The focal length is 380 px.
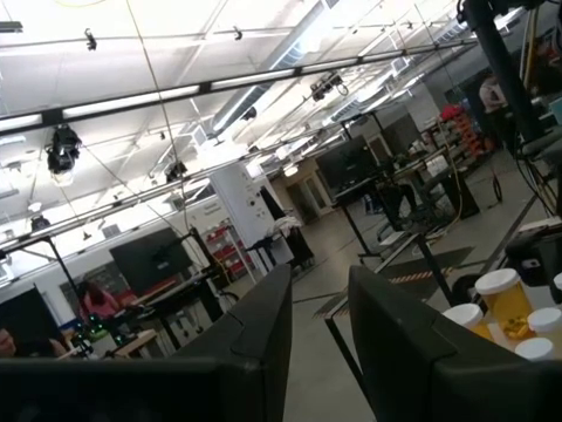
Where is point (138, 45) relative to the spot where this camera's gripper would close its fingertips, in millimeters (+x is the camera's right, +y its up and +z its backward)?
(-1195, 1400, -3062)

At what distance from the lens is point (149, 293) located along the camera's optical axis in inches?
123.29

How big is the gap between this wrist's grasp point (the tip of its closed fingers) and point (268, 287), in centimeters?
2.6

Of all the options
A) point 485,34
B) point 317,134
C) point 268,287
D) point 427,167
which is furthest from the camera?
point 317,134

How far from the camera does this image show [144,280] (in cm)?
310.5

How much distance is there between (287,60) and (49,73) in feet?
7.222

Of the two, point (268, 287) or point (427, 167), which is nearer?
point (268, 287)

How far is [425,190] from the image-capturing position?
375.2cm

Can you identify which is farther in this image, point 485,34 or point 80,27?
point 80,27

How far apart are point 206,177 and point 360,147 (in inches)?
78.58

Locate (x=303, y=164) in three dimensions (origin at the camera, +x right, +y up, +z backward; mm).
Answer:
(320, 639, -5271)

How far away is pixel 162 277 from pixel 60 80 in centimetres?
180.3

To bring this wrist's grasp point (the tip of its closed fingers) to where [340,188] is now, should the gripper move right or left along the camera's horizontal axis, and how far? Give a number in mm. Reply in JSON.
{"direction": "right", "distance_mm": 589}

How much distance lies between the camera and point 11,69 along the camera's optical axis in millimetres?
2739

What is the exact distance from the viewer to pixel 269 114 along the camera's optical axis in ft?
15.703

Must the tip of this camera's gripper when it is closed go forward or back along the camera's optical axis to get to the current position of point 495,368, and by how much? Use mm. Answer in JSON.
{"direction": "back", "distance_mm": 65}

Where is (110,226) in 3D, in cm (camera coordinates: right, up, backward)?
(-211.2, -19.8, -472.3)

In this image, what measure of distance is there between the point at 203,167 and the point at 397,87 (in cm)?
273.1

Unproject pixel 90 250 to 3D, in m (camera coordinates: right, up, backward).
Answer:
(-2.285, -0.473, -4.568)

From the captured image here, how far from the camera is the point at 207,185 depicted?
192.39 inches

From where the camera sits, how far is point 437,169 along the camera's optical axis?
148.72 inches

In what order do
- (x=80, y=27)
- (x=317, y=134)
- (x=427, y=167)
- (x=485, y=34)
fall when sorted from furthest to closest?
(x=317, y=134)
(x=427, y=167)
(x=80, y=27)
(x=485, y=34)

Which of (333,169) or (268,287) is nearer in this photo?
(268,287)

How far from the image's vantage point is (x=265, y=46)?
13.192 feet

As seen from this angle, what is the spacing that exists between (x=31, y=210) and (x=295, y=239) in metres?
3.166

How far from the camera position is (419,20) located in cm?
454.3

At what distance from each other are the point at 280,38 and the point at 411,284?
9.256 ft
